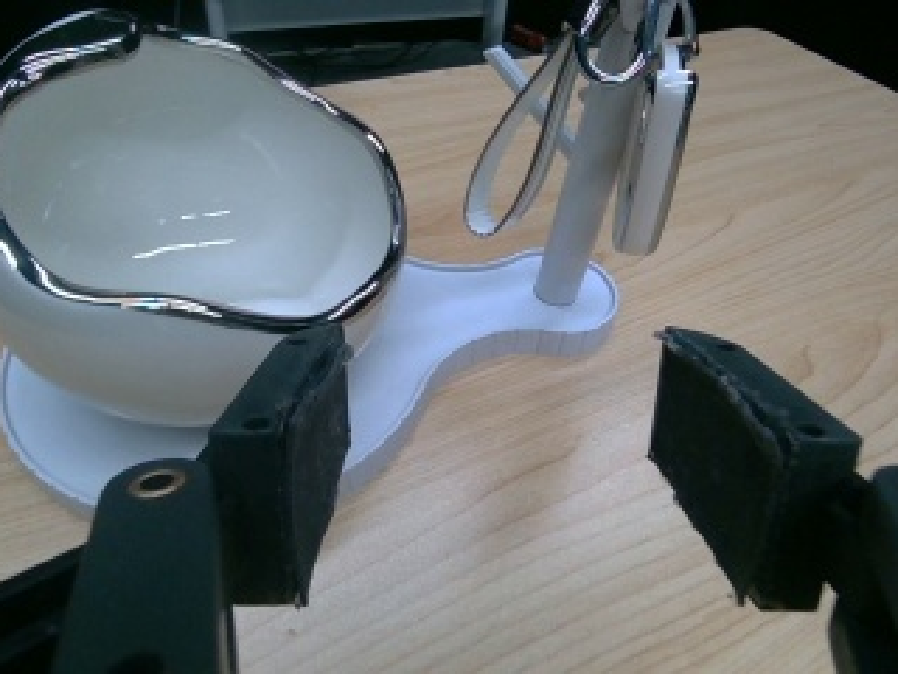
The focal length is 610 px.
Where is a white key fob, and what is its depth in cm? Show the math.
Pixel: (655, 136)
Edges: (630, 250), (677, 45)
Span in pixels = √((677 − 630)² + (250 − 45)²) = 210 px
Actual span ≈ 6.5 cm
Distance from the camera = focal length × actual span ÷ span in pixels = 610 × 6.5 ÷ 210 = 18.9 cm
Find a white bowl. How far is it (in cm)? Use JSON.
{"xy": [178, 195], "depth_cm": 23.6}
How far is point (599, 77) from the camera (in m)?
0.176
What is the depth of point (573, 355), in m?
0.275
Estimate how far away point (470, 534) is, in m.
0.213
